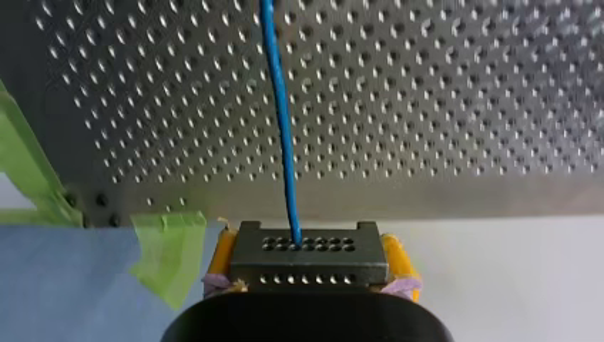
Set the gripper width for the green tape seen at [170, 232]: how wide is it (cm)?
5.9 cm
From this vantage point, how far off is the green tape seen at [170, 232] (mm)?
432 mm
